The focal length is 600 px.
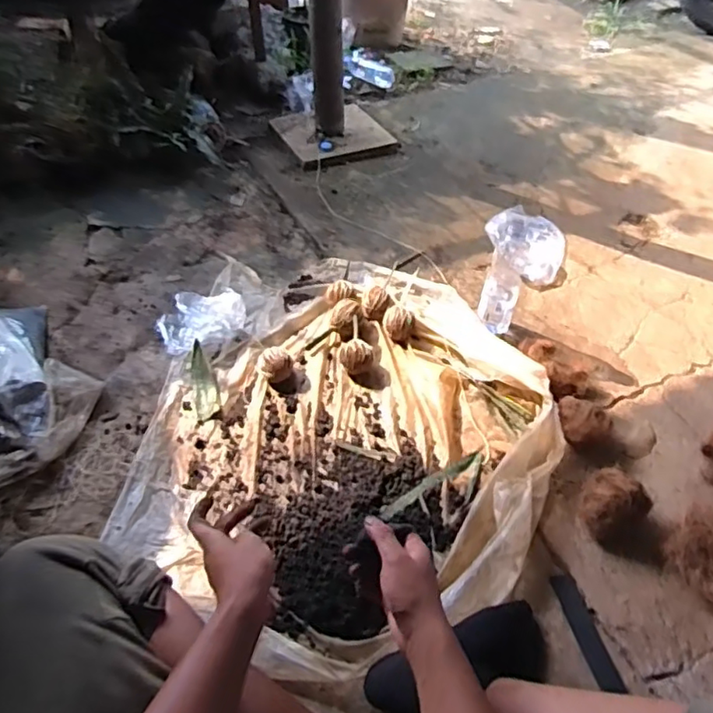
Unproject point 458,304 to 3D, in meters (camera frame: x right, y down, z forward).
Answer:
(0.209, -0.106, 1.228)

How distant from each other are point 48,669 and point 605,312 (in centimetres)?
113.7

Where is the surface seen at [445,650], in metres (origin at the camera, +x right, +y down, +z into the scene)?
(0.079, 0.260, 0.531)

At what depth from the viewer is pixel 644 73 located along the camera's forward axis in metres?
2.19

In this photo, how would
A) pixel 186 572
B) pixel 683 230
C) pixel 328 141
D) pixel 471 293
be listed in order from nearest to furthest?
pixel 186 572, pixel 471 293, pixel 683 230, pixel 328 141

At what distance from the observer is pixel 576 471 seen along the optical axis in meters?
0.99

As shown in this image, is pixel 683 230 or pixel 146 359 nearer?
pixel 146 359

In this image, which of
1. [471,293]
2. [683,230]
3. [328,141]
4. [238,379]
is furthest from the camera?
[328,141]

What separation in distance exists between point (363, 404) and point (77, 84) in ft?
3.65

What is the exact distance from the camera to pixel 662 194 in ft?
5.25

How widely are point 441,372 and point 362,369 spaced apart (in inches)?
5.69

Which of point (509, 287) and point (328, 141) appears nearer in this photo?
point (509, 287)

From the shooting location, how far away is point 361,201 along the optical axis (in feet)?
5.07

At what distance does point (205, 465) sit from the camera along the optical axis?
981 millimetres

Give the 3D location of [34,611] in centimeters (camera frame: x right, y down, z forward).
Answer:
(-29.3, 23.2, 54.7)

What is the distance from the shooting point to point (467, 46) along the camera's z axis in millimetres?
2433

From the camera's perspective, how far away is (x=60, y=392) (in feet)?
3.41

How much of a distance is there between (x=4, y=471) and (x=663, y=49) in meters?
2.65

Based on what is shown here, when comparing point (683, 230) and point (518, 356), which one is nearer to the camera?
point (518, 356)

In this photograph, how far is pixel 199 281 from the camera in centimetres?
131.7

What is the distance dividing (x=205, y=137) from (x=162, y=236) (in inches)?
12.93

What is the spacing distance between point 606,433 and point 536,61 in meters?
1.89

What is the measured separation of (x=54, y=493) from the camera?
94.5cm
